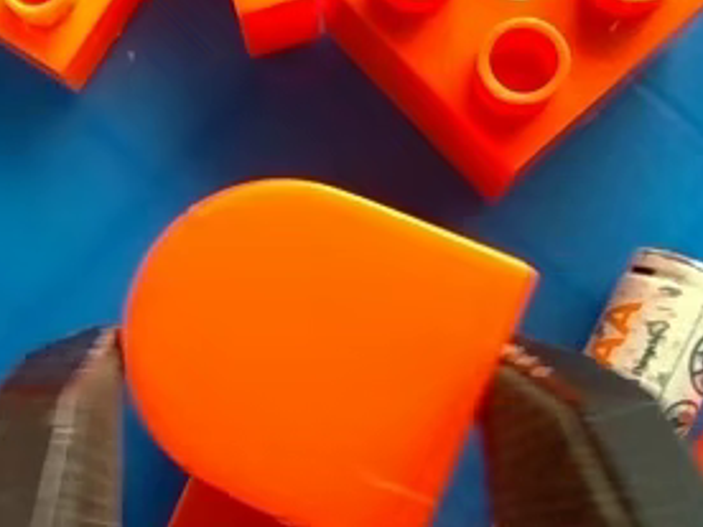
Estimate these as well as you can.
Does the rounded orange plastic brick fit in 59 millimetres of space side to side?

yes

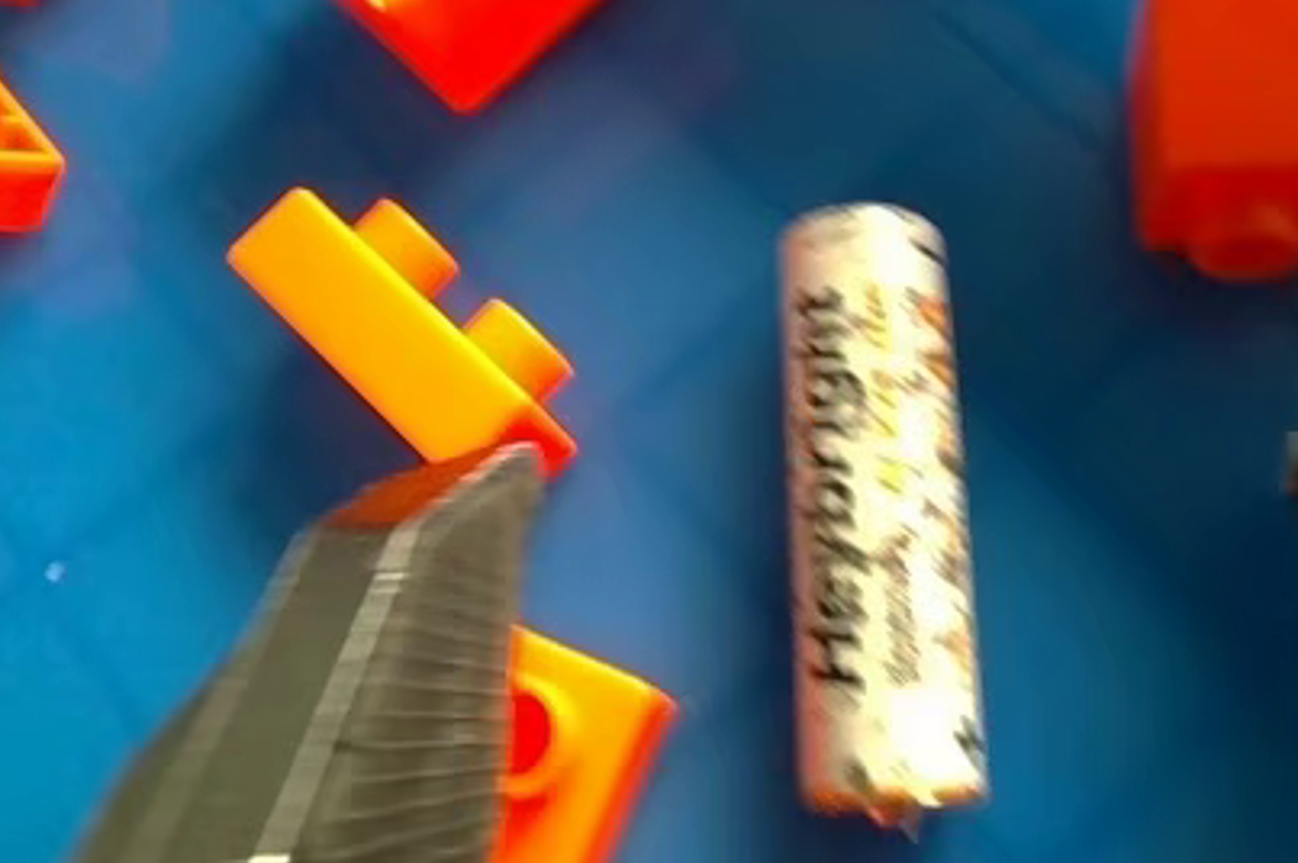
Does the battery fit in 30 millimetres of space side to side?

yes

